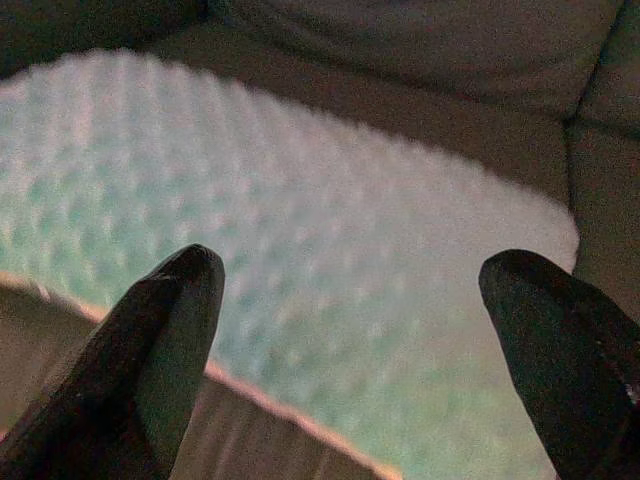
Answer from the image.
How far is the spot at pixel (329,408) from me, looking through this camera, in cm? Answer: Depth: 16.9 cm.
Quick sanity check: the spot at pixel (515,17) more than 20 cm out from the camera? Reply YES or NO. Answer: YES.
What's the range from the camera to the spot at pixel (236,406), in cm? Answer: Around 22.6 cm.
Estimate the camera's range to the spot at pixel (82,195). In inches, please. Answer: Approximately 7.5 in.
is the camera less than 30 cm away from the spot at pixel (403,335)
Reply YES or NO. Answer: YES.
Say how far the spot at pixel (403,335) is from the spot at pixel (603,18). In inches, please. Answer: Somewhere around 17.8 in.
